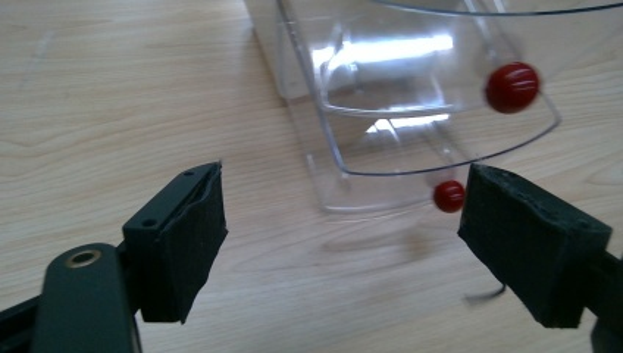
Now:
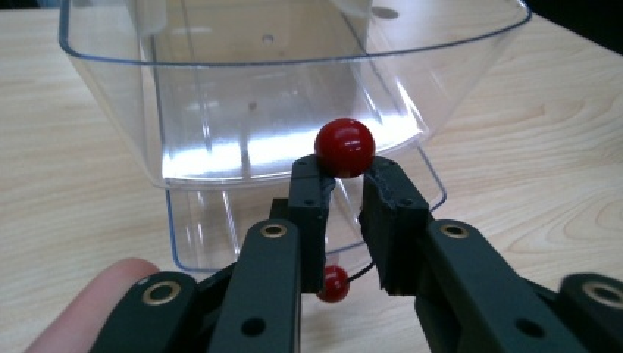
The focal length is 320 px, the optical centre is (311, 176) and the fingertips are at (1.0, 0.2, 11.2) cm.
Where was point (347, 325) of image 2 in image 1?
[439, 238]
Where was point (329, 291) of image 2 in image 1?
[447, 203]
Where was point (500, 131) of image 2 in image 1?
[571, 75]
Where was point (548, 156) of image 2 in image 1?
[620, 100]
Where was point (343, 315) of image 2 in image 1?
[434, 229]
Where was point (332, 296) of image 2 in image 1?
[450, 207]
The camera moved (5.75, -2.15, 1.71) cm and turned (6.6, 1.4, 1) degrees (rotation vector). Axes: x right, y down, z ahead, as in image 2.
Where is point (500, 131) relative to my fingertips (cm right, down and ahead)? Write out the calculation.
Same point in image 1: (571, 75)
Lens distortion: small
With the camera's turn undone = (571, 75) rotated by (-6.6, -1.4, -1) degrees = (550, 112)
Disparity in x = 550 - 500 = 50 px
Pixels from centre = 550 - 311 = 239 px
Depth = (focal length * move right - pixels from centre * move ahead) / disparity = (320 * 5.75 - 239 * 1.71) / 50 = (1840 - 408.69) / 50 = 1431.31 / 50 = 28.6 cm
Right of the camera = (x - centre x) * depth / focal length = (500 - 311) * 28.6 / 320 = 16.9 cm
Down from the camera = (y - centre y) * depth / focal length = (131 - 176) * 28.6 / 320 = -4.0 cm
Offset = (right, down, depth) - fingertips = (16.9, -4.0, 28.6) - (1.0, 0.2, 11.2) = (15.9, -4.2, 17.4) cm
Between the fingers? no
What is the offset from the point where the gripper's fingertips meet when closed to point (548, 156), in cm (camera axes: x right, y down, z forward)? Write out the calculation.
Same point in image 1: (620, 100)
Lens distortion: small
With the camera's turn undone = (620, 100) rotated by (-6.6, -1.4, -1) degrees = (598, 134)
Disparity in x = 598 - 548 = 50 px
Pixels from centre = 598 - 311 = 287 px
Depth = (focal length * move right - pixels from centre * move ahead) / disparity = (320 * 5.75 - 287 * 1.71) / 50 = (1840 - 490.77) / 50 = 1349.23 / 50 = 27.0 cm
Right of the camera ~ 20.2 cm
Down from the camera ~ -1.7 cm
Offset = (right, down, depth) - fingertips = (20.2, -1.7, 27.0) - (1.0, 0.2, 11.2) = (19.2, -1.9, 15.8) cm
Between the fingers? no
